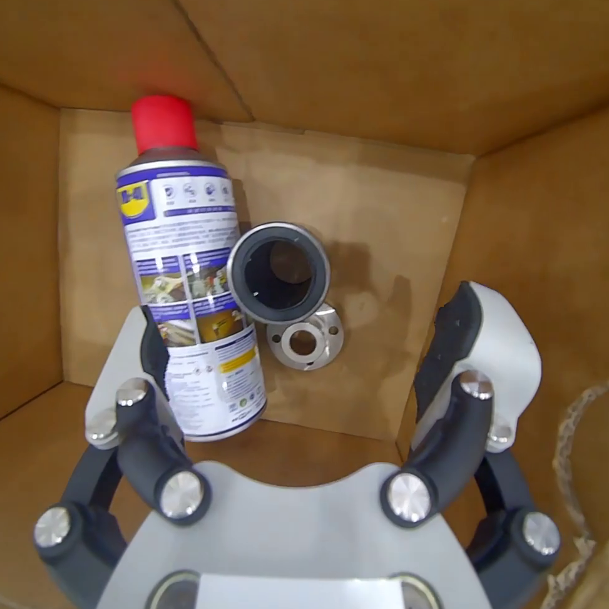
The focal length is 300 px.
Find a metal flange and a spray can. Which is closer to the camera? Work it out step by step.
Metal flange: at (305, 340), depth ~ 21.5 cm
Spray can: at (188, 271), depth ~ 15.6 cm
Compare the depths: 15.6 < 21.5
Closer to the camera: spray can
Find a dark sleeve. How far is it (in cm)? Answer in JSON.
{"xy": [281, 274], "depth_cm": 21.5}
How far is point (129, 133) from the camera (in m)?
0.198
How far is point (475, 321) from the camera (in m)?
0.084
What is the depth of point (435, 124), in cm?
14.8
